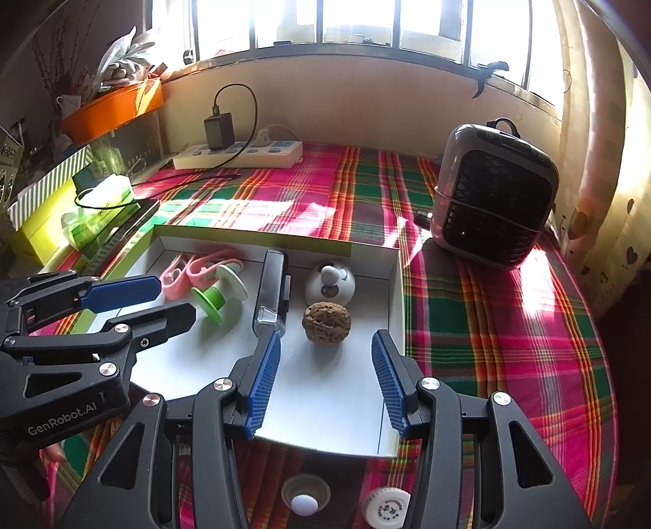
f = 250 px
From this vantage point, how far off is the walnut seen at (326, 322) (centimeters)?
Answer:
15.4 centimeters
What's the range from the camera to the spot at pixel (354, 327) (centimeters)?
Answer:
17.8 centimeters
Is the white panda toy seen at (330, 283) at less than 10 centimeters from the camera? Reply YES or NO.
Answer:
NO
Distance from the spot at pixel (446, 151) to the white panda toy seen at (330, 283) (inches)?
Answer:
6.3 inches
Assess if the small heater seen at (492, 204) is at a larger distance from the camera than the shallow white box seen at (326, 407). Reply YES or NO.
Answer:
YES
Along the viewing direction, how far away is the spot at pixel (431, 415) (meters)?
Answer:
0.062 meters
